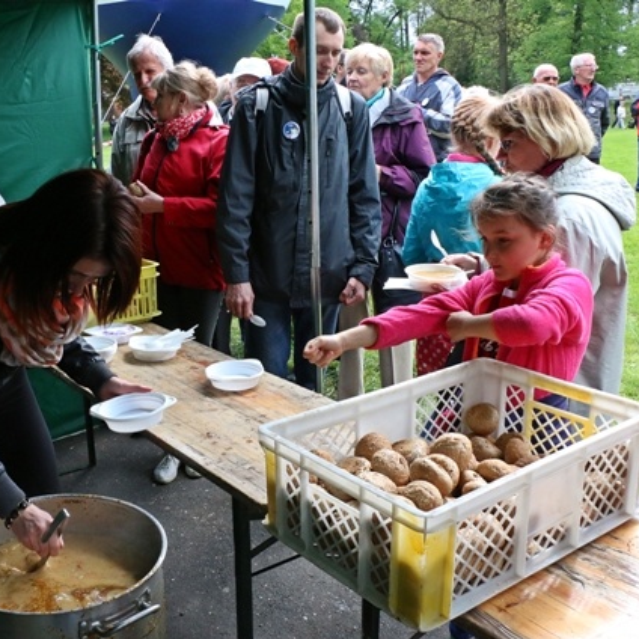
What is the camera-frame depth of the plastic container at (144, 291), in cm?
317.8
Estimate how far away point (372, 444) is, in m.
1.506
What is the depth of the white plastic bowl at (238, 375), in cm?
240.2
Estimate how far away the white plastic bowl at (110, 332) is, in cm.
292.2
